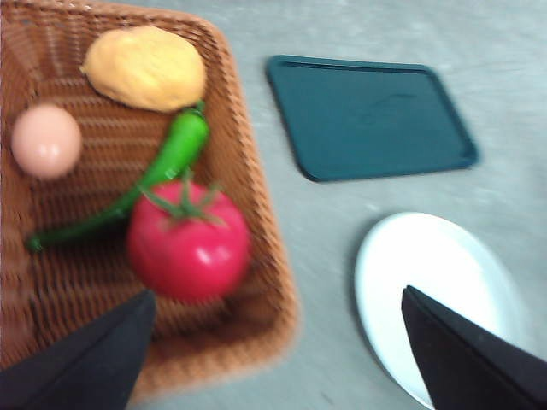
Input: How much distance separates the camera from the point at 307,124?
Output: About 423 mm.
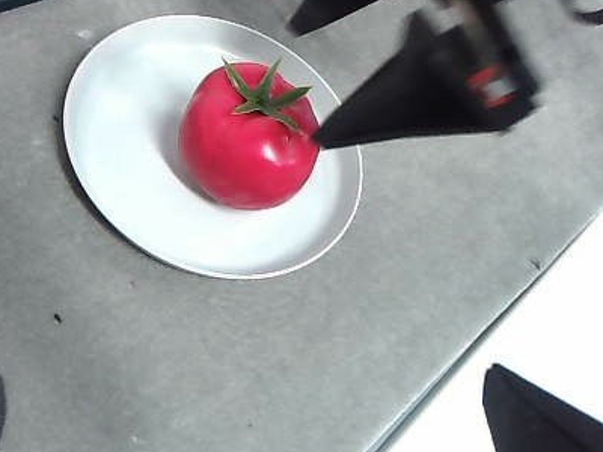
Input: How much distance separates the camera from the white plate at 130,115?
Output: About 408 mm.
